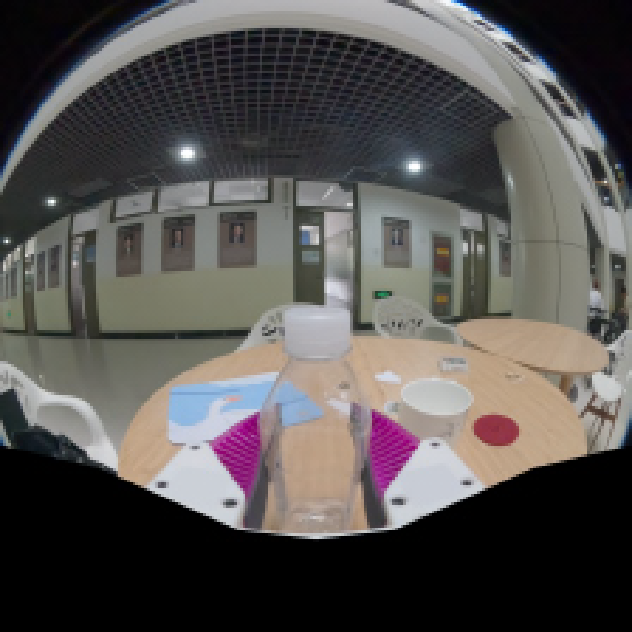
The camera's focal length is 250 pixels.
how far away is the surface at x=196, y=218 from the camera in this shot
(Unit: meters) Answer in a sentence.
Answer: Seen from the camera, the surface at x=196, y=218 lies at a depth of 3.51 metres.
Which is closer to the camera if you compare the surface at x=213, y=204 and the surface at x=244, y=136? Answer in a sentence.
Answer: From the camera's viewpoint, the closer of the surface at x=213, y=204 and the surface at x=244, y=136 is the surface at x=244, y=136.
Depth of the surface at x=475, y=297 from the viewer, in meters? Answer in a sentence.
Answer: The surface at x=475, y=297 appears at a camera distance of 4.93 metres.
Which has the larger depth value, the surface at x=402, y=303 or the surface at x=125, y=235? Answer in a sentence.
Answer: Of the surface at x=402, y=303 and the surface at x=125, y=235, the more distant from the viewpoint is the surface at x=125, y=235.
